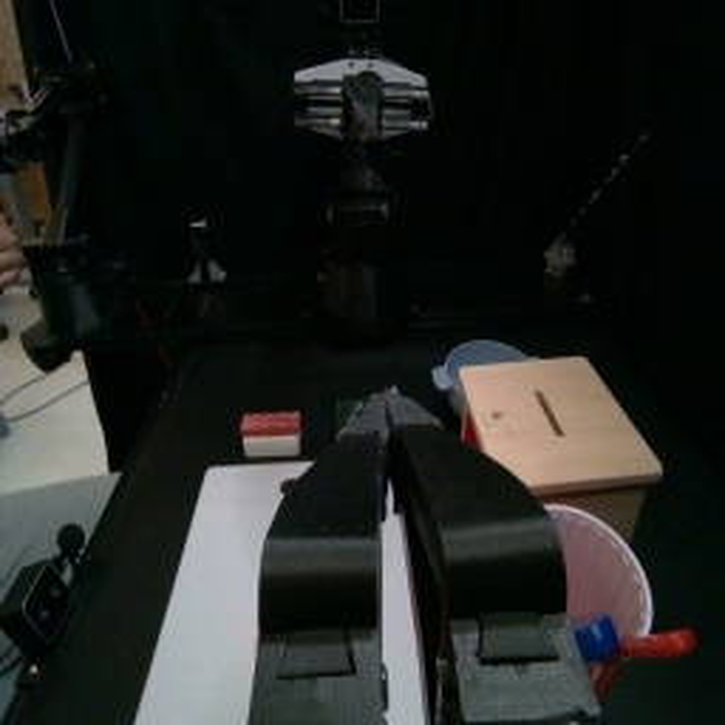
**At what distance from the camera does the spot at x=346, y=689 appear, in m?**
Roughly 0.066 metres.

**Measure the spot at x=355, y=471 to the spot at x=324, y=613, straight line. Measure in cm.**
It comes to 2.6 centimetres.

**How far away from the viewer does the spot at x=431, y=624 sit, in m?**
The camera is 0.103 metres from the spot at x=431, y=624.

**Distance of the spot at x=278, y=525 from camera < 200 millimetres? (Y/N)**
Y

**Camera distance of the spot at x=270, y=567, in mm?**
Roughly 72 millimetres.

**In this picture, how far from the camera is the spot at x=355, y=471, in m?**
0.094 metres or so.

